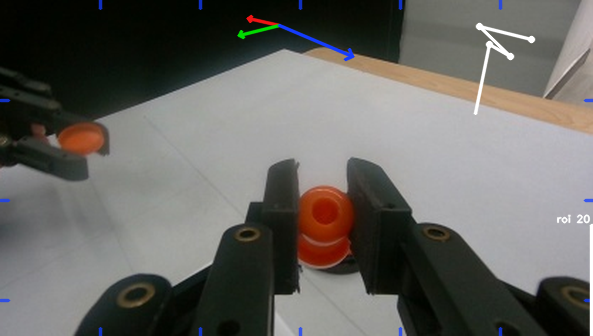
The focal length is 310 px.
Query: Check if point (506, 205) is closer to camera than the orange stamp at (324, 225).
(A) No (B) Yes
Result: A
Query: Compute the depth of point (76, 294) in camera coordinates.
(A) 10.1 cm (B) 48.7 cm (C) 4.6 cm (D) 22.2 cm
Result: D
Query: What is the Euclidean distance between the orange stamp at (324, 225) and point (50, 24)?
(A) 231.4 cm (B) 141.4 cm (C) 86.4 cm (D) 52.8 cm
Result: D
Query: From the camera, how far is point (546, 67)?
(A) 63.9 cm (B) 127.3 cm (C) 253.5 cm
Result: B
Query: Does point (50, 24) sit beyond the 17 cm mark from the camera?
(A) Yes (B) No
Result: A
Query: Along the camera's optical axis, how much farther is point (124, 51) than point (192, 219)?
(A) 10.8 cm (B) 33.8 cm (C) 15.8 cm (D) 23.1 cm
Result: D
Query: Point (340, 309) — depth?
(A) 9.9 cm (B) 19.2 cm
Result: B
